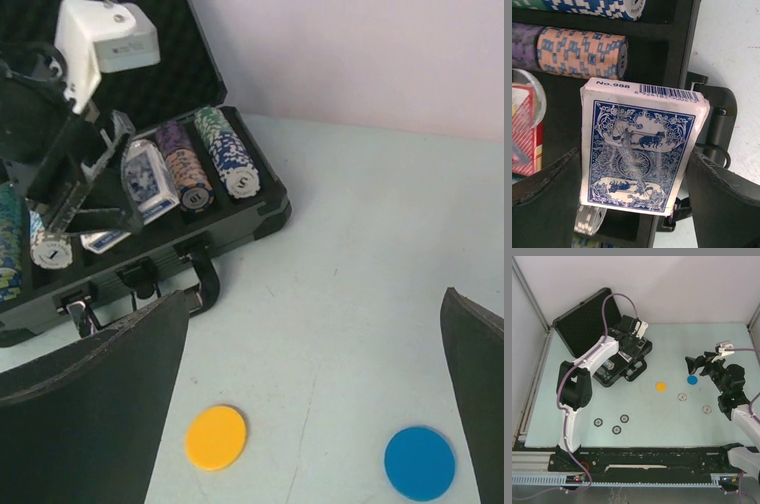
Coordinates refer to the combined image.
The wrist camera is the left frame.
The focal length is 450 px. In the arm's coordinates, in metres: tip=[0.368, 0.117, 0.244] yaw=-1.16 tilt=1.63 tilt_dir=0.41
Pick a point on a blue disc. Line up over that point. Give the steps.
Blue disc: at (419, 462)
Going straight down, the gripper lands at: (368, 492)
Gap right in the image ≈ 0.038 m
Gap up in the image ≈ 0.018 m
Image right, in the arm's axes = (cos(yaw), sin(yaw)) = (cos(-1.16), sin(-1.16)) = (0.399, -0.917)
Image up, in the arm's axes = (-sin(yaw), cos(yaw)) = (0.917, 0.399)
Move = gap right × image right + gap up × image up = 0.038 × (0.399, -0.917) + 0.018 × (0.917, 0.399) = (0.032, -0.028) m
Goal = tip + move = (0.368, 0.117) + (0.032, -0.028) = (0.400, 0.089) m
Distance to move = √(0.032² + (-0.028)²) = 0.043 m
Lined up to begin with (within 0.02 m)? 0.043 ≥ 0.02, so no
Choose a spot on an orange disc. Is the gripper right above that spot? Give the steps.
Orange disc: at (216, 437)
Going straight down, the gripper lands at: (368, 492)
Gap right in the image ≈ -0.118 m
Gap up in the image ≈ 0.044 m
Image right, in the arm's axes = (cos(yaw), sin(yaw)) = (cos(-1.16), sin(-1.16)) = (0.399, -0.917)
Image up, in the arm's axes = (-sin(yaw), cos(yaw)) = (0.917, 0.399)
Move = gap right × image right + gap up × image up = -0.118 × (0.399, -0.917) + 0.044 × (0.917, 0.399) = (-0.007, 0.126) m
Goal = tip + move = (0.368, 0.117) + (-0.007, 0.126) = (0.361, 0.243) m
Distance to move = √((-0.007)² + 0.126²) = 0.126 m
Lined up (within 0.02 m)? 0.126 ≥ 0.02, so no
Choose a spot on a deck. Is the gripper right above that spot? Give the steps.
Deck: at (146, 173)
Going straight down, the gripper lands at: (368, 492)
Gap right in the image ≈ -0.175 m
Gap up in the image ≈ 0.243 m
Image right, in the arm's axes = (cos(yaw), sin(yaw)) = (cos(-1.16), sin(-1.16)) = (0.399, -0.917)
Image up, in the arm's axes = (-sin(yaw), cos(yaw)) = (0.917, 0.399)
Move = gap right × image right + gap up × image up = -0.175 × (0.399, -0.917) + 0.243 × (0.917, 0.399) = (0.153, 0.257) m
Goal = tip + move = (0.368, 0.117) + (0.153, 0.257) = (0.521, 0.374) m
Distance to move = √(0.153² + 0.257²) = 0.299 m
Lined up (within 0.02 m)? 0.299 ≥ 0.02, so no
